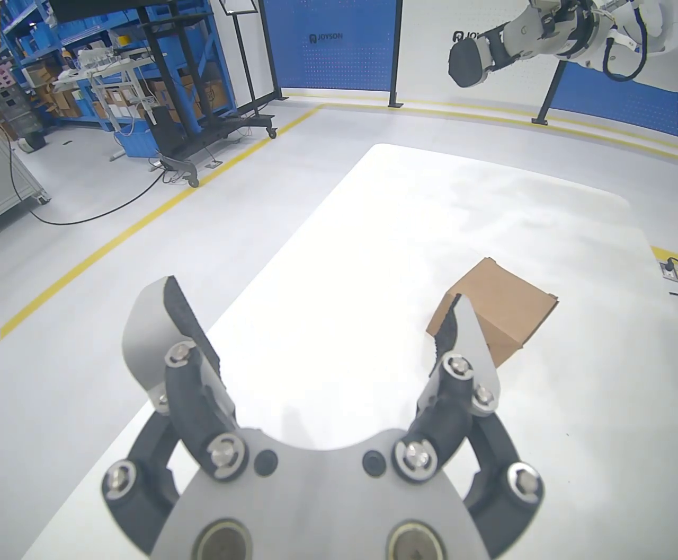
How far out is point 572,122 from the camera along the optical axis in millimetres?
2114

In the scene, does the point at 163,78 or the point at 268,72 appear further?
the point at 268,72

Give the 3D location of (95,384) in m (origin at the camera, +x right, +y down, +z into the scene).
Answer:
(-0.891, 0.387, 0.933)

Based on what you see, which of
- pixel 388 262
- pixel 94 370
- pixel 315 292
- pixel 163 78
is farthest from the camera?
pixel 163 78

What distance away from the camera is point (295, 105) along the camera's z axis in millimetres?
3043

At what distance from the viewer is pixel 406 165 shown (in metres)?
0.60

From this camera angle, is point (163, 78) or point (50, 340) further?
point (163, 78)

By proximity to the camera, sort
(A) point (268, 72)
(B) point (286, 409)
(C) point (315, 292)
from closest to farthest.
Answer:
(B) point (286, 409) → (C) point (315, 292) → (A) point (268, 72)

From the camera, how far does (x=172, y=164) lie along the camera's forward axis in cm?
186.2

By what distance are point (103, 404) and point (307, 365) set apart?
3.433 feet

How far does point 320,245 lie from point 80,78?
265.5 cm

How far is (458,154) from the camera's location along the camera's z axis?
188.4 cm

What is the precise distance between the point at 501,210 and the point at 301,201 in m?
1.30

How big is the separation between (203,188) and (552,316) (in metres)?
2.08

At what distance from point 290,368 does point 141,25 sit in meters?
2.34

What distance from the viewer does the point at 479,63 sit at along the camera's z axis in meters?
0.30

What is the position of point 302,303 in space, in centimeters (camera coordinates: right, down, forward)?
(-2.9, 2.5, 35.2)

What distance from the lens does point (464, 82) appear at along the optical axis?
12.73 inches

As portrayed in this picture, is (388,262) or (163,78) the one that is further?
(163,78)

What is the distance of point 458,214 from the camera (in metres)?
0.47

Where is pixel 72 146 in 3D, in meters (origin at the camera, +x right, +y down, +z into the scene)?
(-3.246, -1.779, 2.993)

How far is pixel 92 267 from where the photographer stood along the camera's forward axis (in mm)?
1385

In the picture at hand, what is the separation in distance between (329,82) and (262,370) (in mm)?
3549
